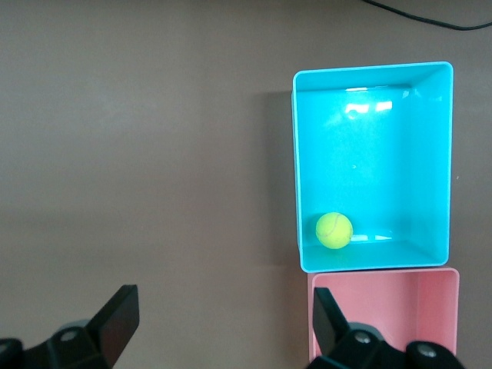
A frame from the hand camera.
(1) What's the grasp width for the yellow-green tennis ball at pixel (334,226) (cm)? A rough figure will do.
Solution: Approximately 6 cm.
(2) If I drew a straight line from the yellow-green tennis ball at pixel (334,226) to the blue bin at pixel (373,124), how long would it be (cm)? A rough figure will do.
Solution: The distance is about 20 cm.
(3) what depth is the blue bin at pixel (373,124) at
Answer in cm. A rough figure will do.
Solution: It's about 55 cm away.
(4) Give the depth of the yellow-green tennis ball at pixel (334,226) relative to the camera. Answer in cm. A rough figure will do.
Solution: 53 cm or so.
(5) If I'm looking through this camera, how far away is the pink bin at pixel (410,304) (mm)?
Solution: Maybe 593 mm.
